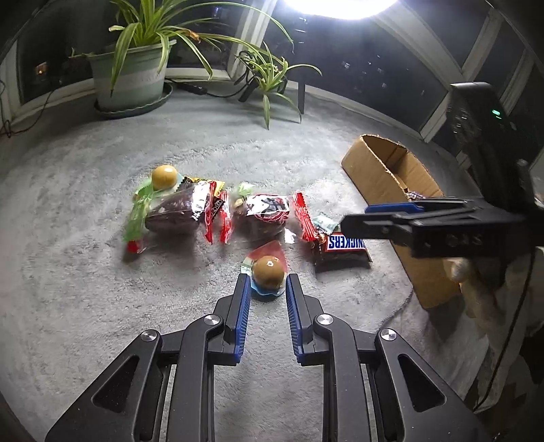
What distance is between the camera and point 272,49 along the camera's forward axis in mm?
385

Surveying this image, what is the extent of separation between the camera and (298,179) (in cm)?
25.8

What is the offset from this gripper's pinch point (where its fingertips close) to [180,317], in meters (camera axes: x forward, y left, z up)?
(0.005, 0.065, -0.034)

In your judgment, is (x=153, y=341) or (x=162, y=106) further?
(x=162, y=106)

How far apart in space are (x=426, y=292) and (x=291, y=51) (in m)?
0.435

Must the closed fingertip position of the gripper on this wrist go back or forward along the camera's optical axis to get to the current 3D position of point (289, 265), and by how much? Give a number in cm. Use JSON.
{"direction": "forward", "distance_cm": 5.6}

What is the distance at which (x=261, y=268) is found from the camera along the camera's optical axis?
0.160 meters

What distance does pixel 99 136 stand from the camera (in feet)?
0.677

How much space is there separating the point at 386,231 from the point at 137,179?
9.19 inches

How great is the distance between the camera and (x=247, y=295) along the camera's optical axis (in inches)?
3.99

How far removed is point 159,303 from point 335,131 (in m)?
0.426

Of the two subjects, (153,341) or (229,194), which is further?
(229,194)

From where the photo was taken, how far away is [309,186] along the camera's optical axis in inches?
10.16

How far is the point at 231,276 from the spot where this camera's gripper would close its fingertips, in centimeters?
4.7

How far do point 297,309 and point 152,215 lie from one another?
126mm

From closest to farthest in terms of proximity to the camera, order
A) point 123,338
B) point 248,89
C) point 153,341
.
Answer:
point 153,341
point 123,338
point 248,89

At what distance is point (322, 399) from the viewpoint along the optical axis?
12.2 centimetres

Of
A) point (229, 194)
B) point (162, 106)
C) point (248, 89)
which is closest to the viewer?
point (229, 194)

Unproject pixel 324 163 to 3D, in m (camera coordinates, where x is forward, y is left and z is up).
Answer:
(0.302, -0.086, 0.095)

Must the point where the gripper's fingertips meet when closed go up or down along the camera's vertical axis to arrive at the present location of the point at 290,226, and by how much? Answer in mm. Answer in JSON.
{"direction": "up", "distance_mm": 33}

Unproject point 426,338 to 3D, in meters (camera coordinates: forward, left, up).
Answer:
(0.176, -0.199, -0.141)

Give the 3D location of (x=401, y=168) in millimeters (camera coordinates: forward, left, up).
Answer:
(350, -270, 115)

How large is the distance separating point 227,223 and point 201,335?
11.9 centimetres

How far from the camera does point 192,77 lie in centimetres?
36.5

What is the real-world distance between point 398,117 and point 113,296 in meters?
0.979

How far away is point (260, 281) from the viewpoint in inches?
6.26
